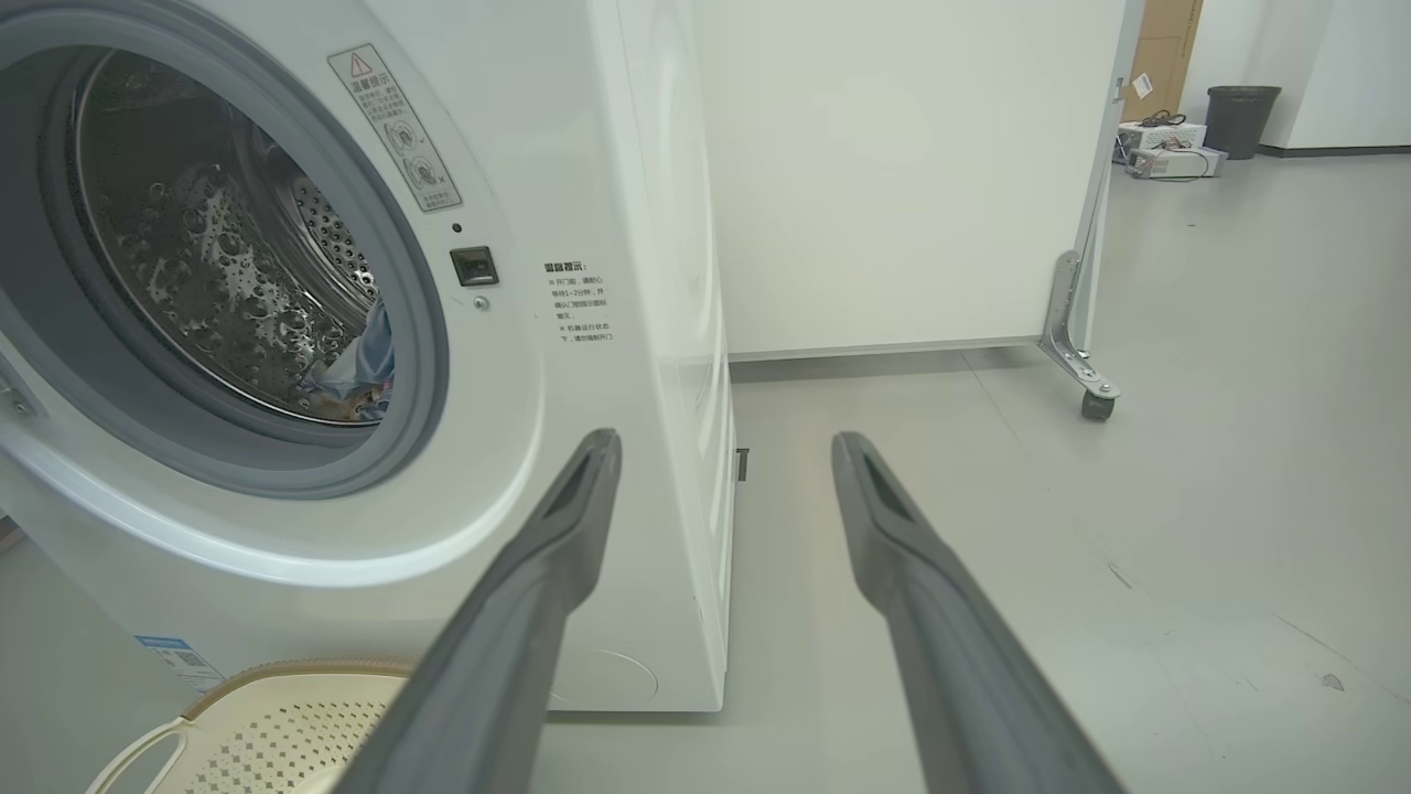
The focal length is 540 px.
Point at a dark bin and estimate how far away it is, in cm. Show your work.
Position in the image: (1241, 103)
Endpoints: (1206, 120), (1265, 123)
Size in pixels = √((1265 − 1206)² + (123 − 120)²) = 59 px
True size ≈ 23.8 cm
Distance from the camera = focal length × true size ÷ size in pixels = 540 × 23.8 ÷ 59 = 217.8 cm
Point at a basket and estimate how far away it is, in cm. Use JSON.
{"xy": [271, 731], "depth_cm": 45.9}
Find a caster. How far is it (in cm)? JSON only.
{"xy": [1099, 406], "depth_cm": 81.1}
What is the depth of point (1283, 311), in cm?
103.7
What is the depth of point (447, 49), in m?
0.217
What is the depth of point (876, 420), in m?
0.883
